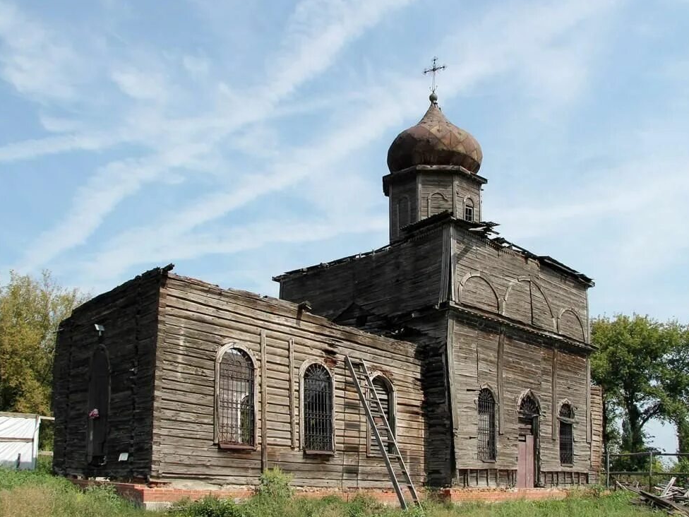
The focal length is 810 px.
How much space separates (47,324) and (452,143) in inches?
1004

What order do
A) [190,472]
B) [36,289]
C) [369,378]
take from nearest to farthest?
[190,472]
[369,378]
[36,289]

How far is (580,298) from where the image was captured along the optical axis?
31.0 m

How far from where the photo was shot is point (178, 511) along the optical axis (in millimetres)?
15770

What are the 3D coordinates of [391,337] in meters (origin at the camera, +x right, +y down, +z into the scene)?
(1.50, 2.51, 25.74)

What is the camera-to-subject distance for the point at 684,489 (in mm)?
26483

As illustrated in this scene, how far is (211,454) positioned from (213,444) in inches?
8.6

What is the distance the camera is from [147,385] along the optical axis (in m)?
17.3

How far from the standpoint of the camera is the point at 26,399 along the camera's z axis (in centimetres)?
3977

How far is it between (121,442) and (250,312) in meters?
4.10

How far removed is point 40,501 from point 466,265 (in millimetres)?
15643

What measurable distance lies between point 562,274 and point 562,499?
8285 millimetres

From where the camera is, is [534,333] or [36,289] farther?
[36,289]

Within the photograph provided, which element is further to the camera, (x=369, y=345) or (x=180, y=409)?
(x=369, y=345)

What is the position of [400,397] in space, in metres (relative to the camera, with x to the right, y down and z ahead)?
(1.64, 4.06, 23.51)

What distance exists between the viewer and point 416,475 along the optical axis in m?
23.6

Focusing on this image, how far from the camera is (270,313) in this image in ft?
64.6

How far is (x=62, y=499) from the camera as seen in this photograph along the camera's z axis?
1441 cm

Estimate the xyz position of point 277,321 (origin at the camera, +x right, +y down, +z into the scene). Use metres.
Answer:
(-1.65, 1.55, 19.83)

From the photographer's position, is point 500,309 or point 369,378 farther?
point 500,309

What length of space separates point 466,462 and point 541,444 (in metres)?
4.50

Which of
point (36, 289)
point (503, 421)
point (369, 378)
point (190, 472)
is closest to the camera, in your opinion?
point (190, 472)

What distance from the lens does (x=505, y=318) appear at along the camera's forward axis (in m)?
26.4
